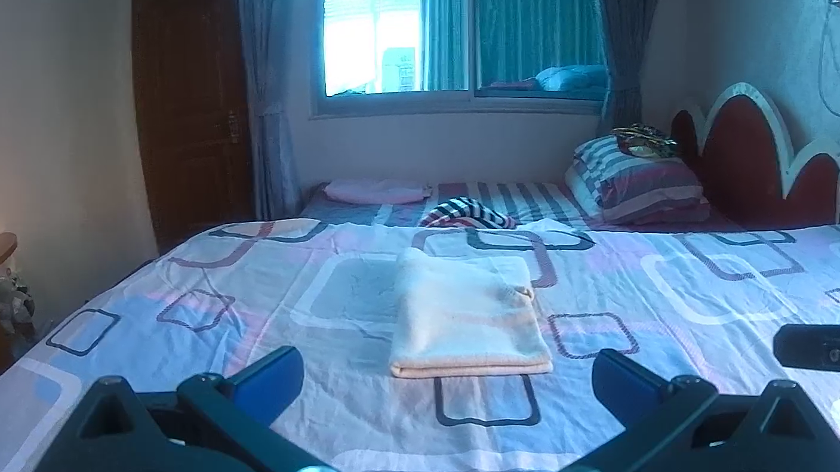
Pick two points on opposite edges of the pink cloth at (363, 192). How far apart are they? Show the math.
Actual size ≈ 51.9 cm
Opposite edges: (323, 192), (430, 192)
Size in pixels = 430 − 323 = 107 px
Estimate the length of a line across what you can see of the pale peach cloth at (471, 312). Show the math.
Actual size ≈ 17.5 cm
Opposite edges: (396, 312), (536, 312)
Size in pixels = 536 − 396 = 140 px
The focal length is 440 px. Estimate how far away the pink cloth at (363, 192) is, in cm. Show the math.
Depth = focal length × actual size / size in pixels = 440 × 51.9 / 107 = 213.4 cm
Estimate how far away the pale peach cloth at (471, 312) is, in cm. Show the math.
Depth = focal length × actual size / size in pixels = 440 × 17.5 / 140 = 55.0 cm
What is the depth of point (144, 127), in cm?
219.3
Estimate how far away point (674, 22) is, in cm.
199.7
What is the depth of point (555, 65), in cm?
236.3
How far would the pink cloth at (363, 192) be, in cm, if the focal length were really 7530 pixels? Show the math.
Depth = focal length × actual size / size in pixels = 7530 × 51.9 / 107 = 3652.4 cm
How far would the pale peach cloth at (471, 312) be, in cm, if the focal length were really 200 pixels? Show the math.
Depth = focal length × actual size / size in pixels = 200 × 17.5 / 140 = 25.0 cm
